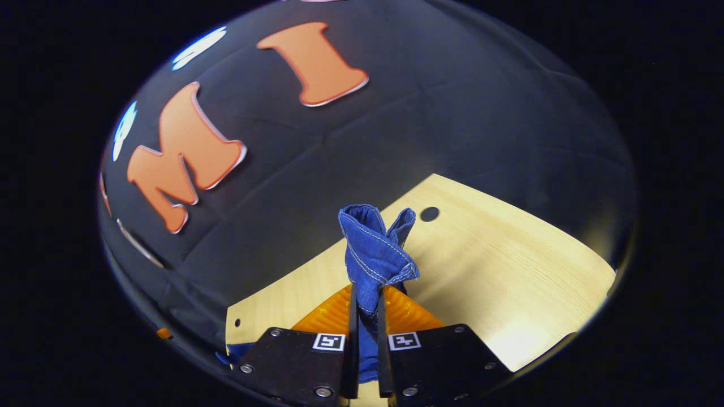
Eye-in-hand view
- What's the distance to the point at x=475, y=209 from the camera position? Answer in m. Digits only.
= 0.363
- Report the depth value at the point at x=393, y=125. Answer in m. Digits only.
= 0.433
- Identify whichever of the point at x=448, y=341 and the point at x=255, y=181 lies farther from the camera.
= point at x=255, y=181
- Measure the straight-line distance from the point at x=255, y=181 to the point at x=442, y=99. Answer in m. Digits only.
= 0.603
